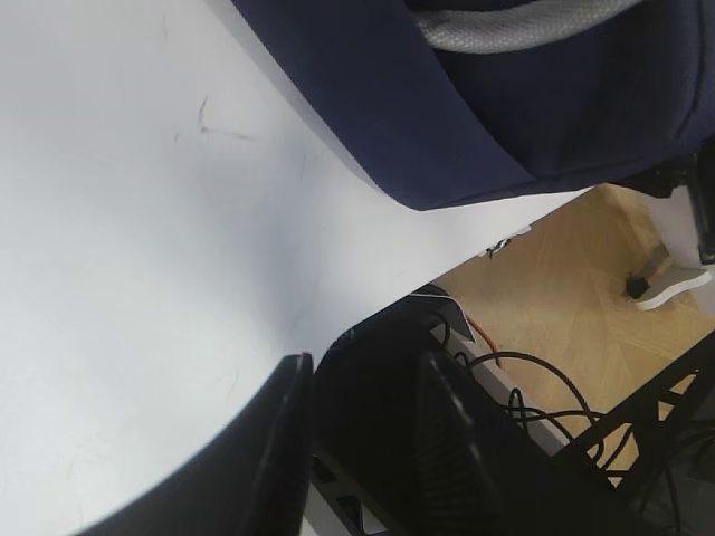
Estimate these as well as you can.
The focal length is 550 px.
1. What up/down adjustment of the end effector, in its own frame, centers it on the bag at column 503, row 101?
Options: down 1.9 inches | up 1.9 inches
up 1.9 inches
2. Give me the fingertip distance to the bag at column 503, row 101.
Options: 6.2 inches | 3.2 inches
6.2 inches
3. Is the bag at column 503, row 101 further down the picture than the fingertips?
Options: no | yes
no
